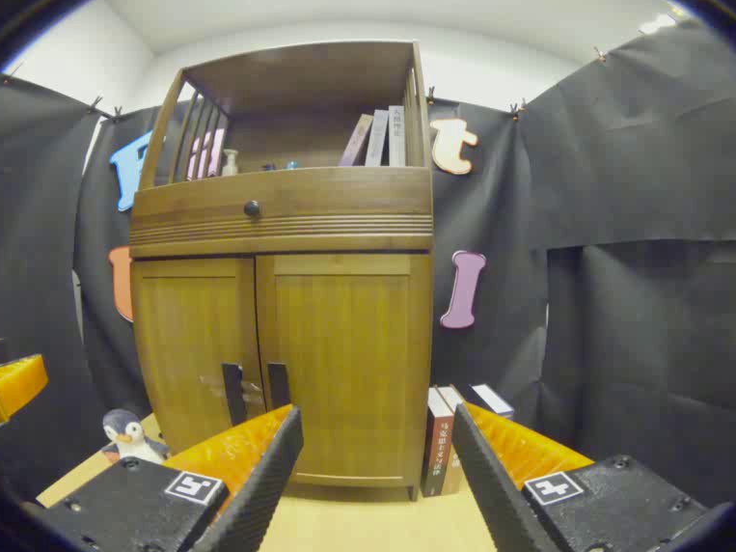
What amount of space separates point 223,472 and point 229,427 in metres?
0.517

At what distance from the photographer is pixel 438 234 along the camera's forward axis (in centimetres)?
103.8

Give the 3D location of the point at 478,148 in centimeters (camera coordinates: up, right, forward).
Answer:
(59.4, 44.3, 108.8)

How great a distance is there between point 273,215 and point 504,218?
3.049 ft

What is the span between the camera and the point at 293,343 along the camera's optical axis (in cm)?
47.7

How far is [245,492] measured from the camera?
2.81 inches

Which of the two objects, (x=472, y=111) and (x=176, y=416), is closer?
(x=176, y=416)

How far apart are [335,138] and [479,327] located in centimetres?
89.0

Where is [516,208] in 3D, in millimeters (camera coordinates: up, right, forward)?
(310, 589, 1095)

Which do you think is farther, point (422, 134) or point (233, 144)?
point (233, 144)

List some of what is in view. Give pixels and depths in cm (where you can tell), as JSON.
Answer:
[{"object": "wooden shoe cabinet", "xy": [284, 253], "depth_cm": 47.6}, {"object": "penguin toy", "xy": [128, 437]}]

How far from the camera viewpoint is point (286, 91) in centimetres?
72.3

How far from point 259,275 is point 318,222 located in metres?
0.135

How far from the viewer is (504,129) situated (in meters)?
1.105

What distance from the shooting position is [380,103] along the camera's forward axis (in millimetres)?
809

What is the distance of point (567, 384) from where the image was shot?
0.853 meters

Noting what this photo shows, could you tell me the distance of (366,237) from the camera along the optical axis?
46.6 cm
